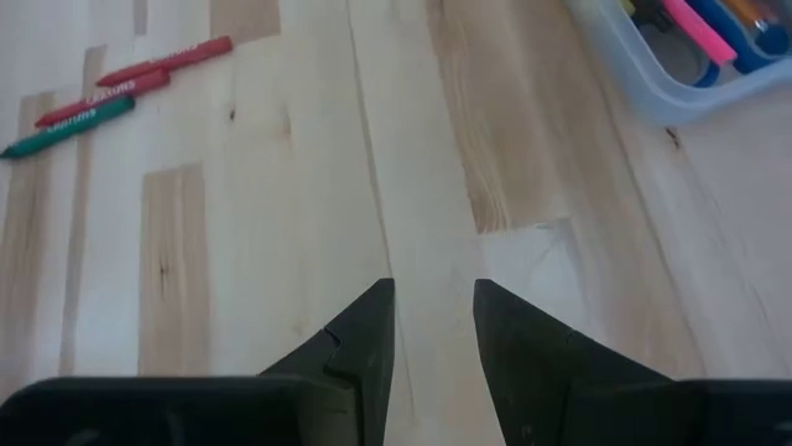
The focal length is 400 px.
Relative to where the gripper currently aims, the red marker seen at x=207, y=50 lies 12.7 cm to the left and 7.1 cm up.
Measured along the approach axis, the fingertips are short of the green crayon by 15.1 cm.
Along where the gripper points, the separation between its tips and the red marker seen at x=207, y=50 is 17.1 cm.
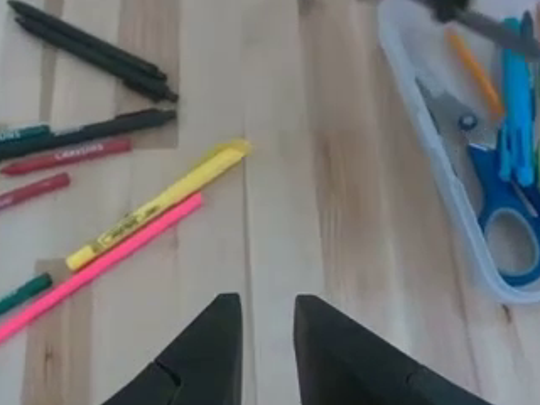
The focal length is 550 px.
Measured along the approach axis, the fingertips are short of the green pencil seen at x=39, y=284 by 20.0 cm.
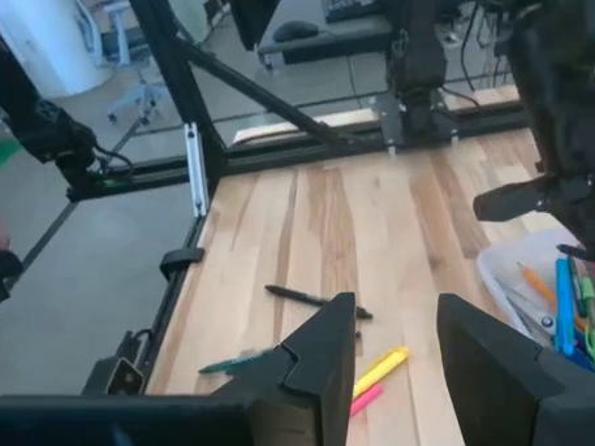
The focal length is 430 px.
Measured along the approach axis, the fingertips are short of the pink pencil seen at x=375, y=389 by 22.6 cm.
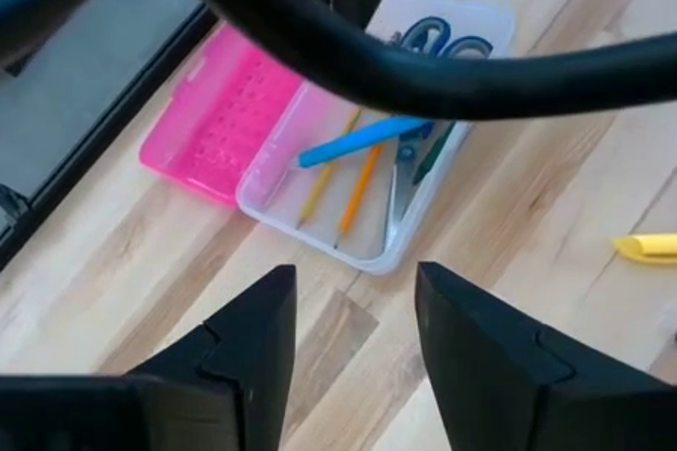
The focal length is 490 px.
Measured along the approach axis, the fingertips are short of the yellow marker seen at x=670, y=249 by 14.2 cm.
